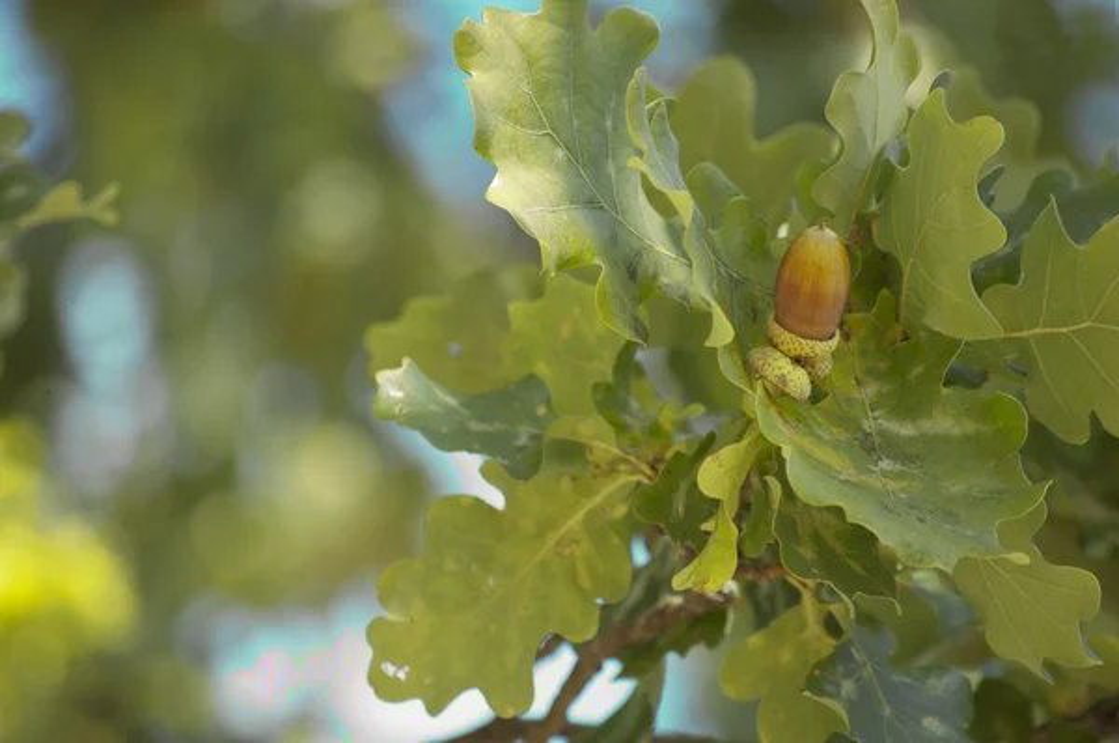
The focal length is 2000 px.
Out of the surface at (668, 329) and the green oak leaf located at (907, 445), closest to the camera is the green oak leaf located at (907, 445).
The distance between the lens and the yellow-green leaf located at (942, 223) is 39 cm.
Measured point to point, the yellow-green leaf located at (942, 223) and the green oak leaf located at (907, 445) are 4 cm apart.
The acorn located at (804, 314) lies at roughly 40 cm from the camera.
